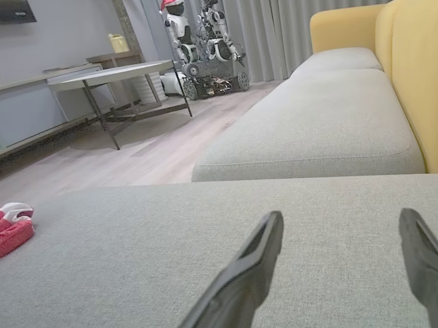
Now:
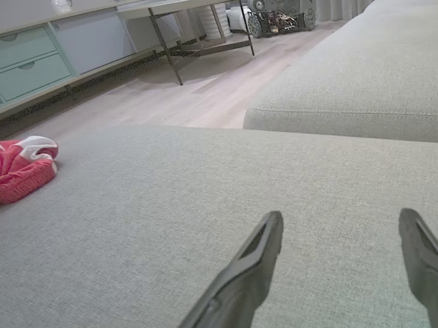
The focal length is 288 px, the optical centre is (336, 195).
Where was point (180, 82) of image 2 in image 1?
[116, 146]
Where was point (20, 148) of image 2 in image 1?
[2, 213]
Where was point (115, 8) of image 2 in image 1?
[45, 81]
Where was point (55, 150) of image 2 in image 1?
[30, 213]
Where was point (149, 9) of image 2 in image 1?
[84, 81]
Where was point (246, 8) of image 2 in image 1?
[181, 74]
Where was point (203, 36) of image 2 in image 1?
[137, 101]
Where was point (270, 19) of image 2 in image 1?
[205, 83]
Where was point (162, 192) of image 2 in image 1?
[138, 231]
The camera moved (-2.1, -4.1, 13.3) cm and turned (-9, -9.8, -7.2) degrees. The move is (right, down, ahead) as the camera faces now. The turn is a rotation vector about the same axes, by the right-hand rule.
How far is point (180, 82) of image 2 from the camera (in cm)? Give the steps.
Match in image 1: (116, 146)
Lens distortion: small
With the camera's turn undone = (116, 146) rotated by (9, 9.8, 7.2) degrees = (188, 83)
Disparity in x = 188 - 180 = 8 px, too small to triangulate
Estimated depth ≈ 190.1 cm
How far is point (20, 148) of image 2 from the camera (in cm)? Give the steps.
Match in image 1: (2, 213)
Lens distortion: too large to triangulate
Estimated depth ≈ 33.7 cm
